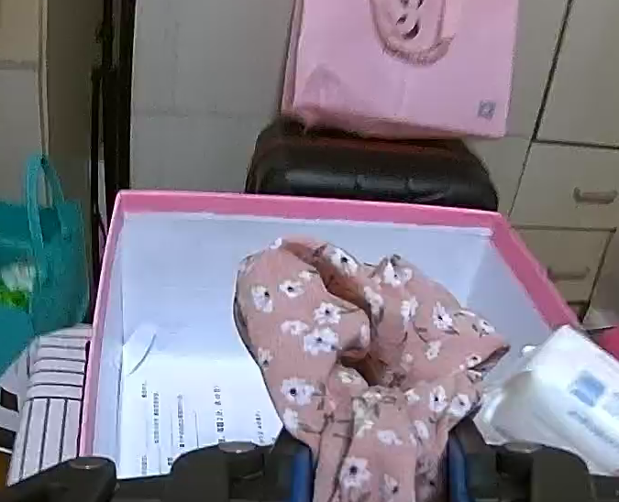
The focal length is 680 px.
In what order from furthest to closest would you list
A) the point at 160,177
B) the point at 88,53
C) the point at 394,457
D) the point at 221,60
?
1. the point at 88,53
2. the point at 160,177
3. the point at 221,60
4. the point at 394,457

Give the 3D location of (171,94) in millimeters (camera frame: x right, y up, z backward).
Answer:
(-220, 247, -1053)

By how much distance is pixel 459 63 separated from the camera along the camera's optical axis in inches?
37.16

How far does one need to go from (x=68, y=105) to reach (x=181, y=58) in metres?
0.32

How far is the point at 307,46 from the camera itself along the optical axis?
0.92 m

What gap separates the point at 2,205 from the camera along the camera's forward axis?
1.06 meters

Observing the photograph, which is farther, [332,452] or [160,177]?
[160,177]

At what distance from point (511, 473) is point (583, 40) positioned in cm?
115.5

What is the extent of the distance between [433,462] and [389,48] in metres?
0.88

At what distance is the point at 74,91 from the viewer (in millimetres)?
1222

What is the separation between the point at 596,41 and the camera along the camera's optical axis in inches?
42.98

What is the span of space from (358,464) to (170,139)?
103.3 cm

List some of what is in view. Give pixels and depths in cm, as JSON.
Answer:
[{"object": "pink tote bag", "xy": [402, 49], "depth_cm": 93.1}, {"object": "pink box", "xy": [310, 214], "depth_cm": 35.0}, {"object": "floral cloth", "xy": [365, 352], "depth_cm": 13.6}]

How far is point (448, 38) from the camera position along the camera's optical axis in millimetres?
936

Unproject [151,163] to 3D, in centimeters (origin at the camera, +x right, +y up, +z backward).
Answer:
(-26.4, 14.5, -111.5)

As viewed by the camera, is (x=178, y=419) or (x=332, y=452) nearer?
(x=332, y=452)

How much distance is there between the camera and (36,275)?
35.29 inches

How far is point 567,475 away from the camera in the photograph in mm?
91
